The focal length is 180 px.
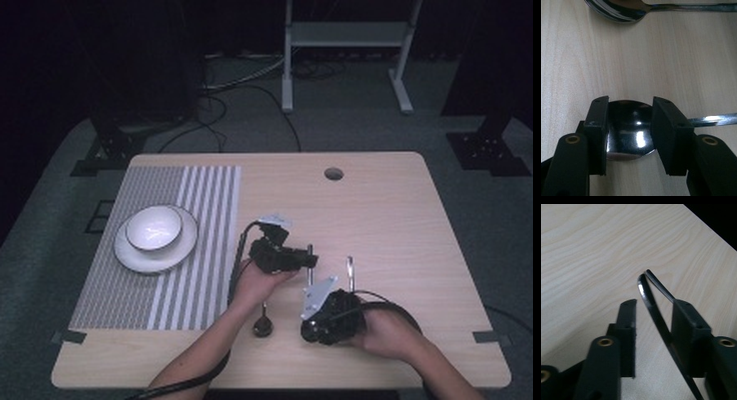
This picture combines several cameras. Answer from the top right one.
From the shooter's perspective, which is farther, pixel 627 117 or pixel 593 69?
pixel 593 69

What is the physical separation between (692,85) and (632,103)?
5.6cm

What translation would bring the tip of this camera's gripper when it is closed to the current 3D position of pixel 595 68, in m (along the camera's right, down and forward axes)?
(-0.022, -0.027, 0.005)

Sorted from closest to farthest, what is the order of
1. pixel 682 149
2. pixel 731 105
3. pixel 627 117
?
1. pixel 682 149
2. pixel 627 117
3. pixel 731 105

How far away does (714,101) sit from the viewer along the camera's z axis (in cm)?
13.3

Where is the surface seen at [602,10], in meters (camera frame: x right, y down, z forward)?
(-0.024, -0.057, 0.112)

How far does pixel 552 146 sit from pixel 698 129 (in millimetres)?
96

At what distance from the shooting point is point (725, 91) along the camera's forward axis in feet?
0.45

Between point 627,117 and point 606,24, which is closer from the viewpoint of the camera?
point 627,117

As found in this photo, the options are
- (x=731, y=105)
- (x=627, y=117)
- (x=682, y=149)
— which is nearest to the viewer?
(x=682, y=149)

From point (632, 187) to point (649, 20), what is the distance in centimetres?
11.6

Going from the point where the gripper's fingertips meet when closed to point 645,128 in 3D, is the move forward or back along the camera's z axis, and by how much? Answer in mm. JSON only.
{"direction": "back", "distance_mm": 17}

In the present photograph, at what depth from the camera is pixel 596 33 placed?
0.403ft

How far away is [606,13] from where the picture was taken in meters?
0.11

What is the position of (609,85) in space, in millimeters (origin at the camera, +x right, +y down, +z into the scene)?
(-20, -8, 118)

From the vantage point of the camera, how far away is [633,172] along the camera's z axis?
0.363ft

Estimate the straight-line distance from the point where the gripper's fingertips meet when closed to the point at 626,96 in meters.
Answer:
0.01

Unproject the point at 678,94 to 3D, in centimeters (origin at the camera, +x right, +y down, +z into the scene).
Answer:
(2.7, -0.3, 12.8)

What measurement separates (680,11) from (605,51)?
0.07 meters

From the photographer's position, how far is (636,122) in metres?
0.09

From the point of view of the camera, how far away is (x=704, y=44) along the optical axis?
141 mm

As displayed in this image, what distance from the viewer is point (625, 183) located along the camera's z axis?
0.354 ft

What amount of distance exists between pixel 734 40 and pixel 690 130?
11.0 centimetres

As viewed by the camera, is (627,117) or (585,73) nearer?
(627,117)

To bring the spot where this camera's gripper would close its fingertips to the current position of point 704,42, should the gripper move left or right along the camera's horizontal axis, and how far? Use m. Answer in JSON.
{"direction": "right", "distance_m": 0.057}

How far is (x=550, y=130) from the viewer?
0.338ft

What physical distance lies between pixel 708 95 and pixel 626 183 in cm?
8.2
